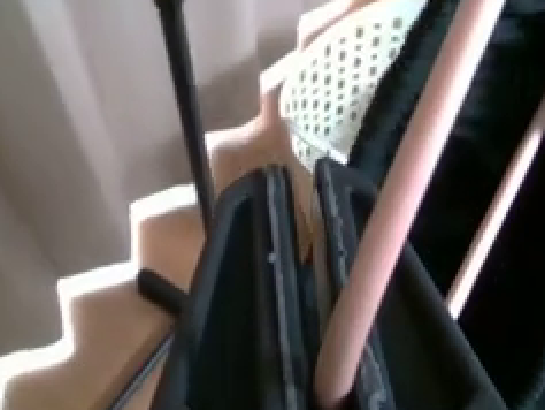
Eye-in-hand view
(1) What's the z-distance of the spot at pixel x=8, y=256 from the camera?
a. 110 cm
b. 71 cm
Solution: a
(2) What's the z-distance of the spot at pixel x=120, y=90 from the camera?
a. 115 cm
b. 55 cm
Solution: a
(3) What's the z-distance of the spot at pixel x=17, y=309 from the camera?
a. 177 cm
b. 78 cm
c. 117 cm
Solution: c
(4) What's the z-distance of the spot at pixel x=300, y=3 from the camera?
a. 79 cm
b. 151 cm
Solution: b
